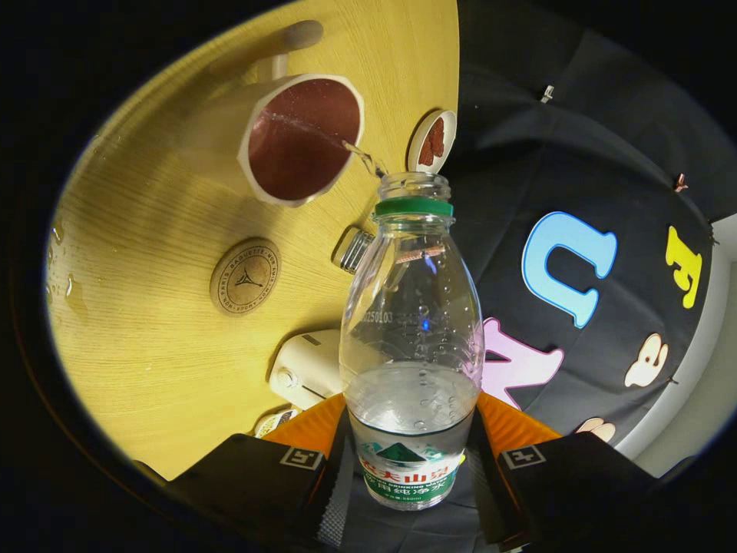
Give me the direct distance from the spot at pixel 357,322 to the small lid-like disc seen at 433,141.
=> Roughly 0.539 m.
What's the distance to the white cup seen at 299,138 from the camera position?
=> Roughly 0.141 m.
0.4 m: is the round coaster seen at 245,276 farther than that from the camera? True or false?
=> False.
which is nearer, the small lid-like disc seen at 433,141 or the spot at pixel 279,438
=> The spot at pixel 279,438.
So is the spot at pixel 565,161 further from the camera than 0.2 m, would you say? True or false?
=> True.
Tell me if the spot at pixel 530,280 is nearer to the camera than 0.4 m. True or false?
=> False.
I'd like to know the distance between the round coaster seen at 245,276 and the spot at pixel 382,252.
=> Roughly 0.196 m.
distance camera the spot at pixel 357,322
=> Roughly 0.096 m.
